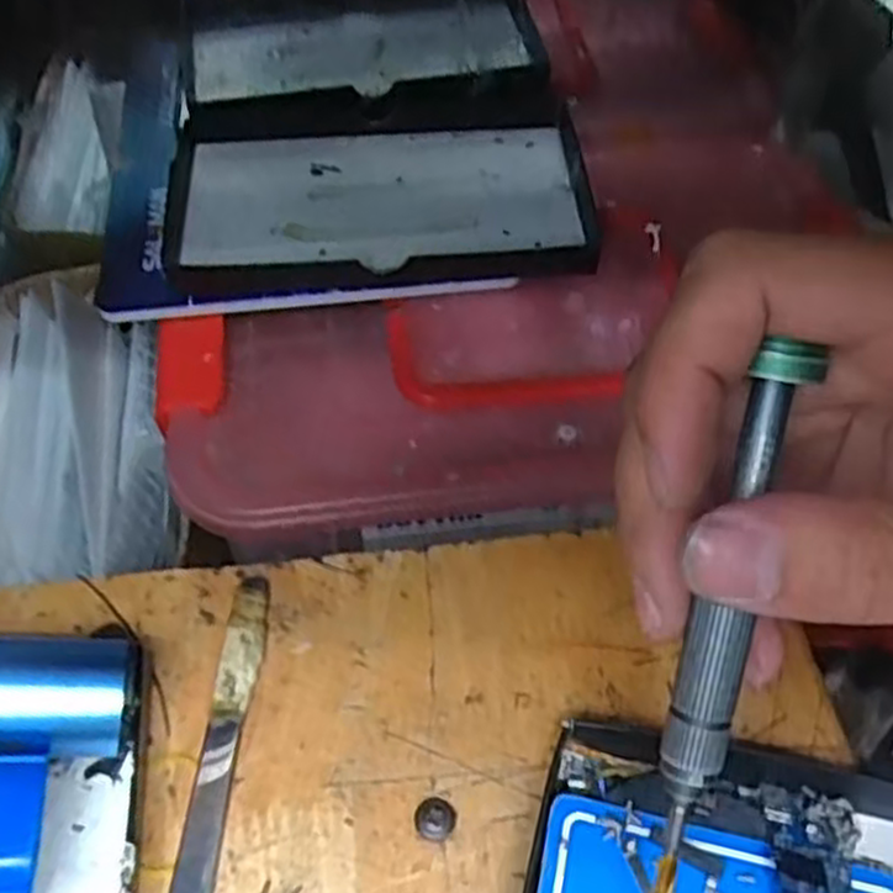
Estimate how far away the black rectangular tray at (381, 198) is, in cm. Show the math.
Endpoints: (166, 212), (592, 195)
Real size: about 18.8 cm
Size in pixels = sqrt((592 - 166)^2 + (212 - 195)^2) = 426 px
Focal length: about 910 px
Depth = focal length * real size / size in pixels = 910 * 18.8 / 426 = 40.2 cm
